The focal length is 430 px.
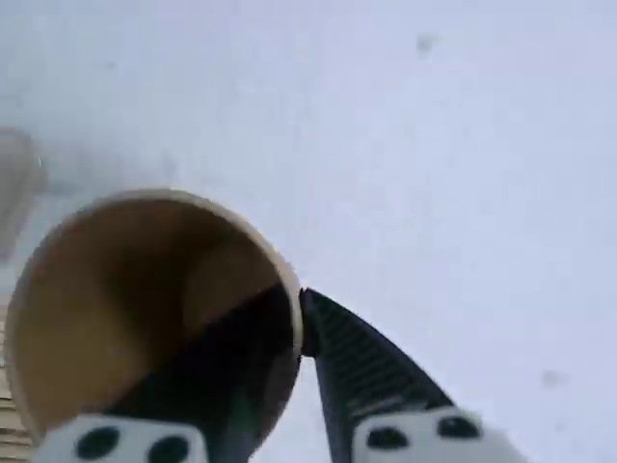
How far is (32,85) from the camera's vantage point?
217mm

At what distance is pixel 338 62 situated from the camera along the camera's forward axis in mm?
248

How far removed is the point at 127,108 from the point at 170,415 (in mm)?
189

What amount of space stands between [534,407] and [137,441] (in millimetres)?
247

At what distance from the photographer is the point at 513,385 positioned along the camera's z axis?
0.252m

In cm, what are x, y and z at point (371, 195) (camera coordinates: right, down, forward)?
(3.0, -2.1, 24.6)

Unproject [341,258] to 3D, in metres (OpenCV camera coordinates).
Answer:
(0.013, 0.014, 0.239)

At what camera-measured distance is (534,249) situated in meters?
0.262

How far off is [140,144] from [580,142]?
0.262 metres

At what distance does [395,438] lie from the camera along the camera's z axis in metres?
0.076

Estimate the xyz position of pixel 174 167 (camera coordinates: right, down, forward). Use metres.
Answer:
(-0.075, -0.034, 0.227)

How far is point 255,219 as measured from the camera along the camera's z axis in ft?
0.762

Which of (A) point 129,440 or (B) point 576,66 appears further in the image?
(B) point 576,66

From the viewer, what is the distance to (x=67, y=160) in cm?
21.8

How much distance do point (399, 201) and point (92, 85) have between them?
173 mm

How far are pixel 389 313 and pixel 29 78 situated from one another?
222 mm

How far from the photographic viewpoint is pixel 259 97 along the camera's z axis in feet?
0.781

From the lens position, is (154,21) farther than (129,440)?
Yes

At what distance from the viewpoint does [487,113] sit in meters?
0.264

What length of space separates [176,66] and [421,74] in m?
0.139
